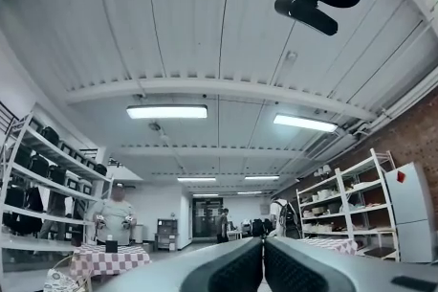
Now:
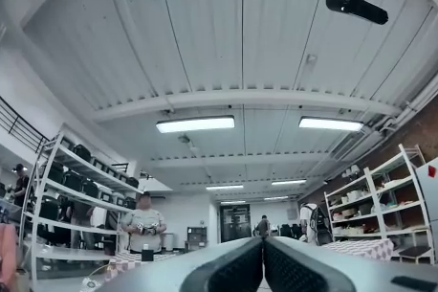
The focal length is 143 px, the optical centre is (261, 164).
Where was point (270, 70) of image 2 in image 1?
[248, 62]
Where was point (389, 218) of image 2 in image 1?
[357, 218]
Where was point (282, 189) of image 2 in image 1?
[256, 184]
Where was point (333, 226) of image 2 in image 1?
[303, 223]
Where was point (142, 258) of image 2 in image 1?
[107, 250]
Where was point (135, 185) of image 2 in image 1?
[103, 172]
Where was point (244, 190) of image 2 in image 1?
[217, 183]
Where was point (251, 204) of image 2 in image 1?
[225, 197]
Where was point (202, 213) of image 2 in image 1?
[173, 204]
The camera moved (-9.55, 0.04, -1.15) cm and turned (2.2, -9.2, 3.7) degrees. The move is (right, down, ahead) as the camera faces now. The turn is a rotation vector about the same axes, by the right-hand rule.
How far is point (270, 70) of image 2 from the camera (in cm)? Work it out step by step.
In image 1: (248, 62)
Lens distortion: too large to triangulate
Depth by eye: about 165.3 cm
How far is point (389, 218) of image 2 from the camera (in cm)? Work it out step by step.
In image 1: (357, 218)
Lens distortion: too large to triangulate
Depth by eye: about 251.8 cm
